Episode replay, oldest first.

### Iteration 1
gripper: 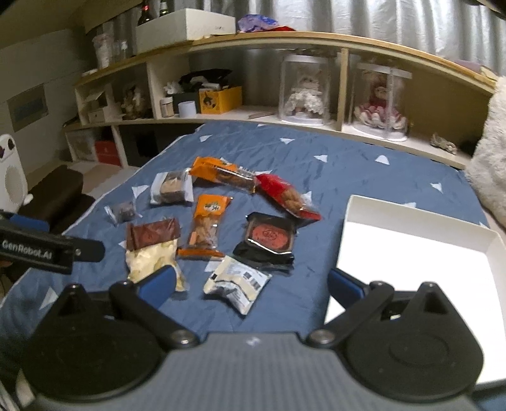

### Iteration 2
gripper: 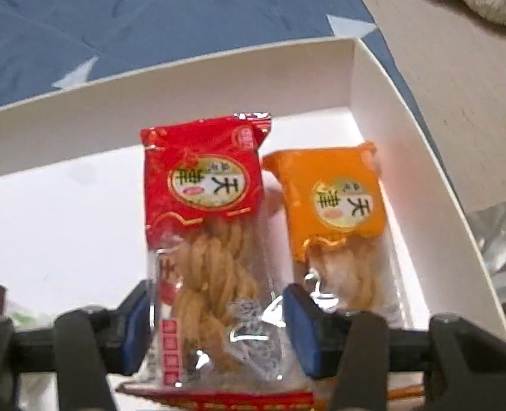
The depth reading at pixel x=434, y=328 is 4 inches.
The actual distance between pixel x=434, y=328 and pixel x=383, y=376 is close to 1 inch.
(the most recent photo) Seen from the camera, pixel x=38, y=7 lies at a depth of 14 inches.
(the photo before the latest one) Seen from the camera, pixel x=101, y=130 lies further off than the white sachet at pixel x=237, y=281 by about 34 inches.
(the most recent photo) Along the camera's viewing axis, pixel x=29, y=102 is 9 inches out.
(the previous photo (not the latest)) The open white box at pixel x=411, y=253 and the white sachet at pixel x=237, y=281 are 11 inches apart.
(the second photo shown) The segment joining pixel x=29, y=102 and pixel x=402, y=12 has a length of 12 inches.
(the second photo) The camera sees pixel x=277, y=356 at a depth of 5 inches.
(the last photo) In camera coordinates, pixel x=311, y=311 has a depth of 4 inches.
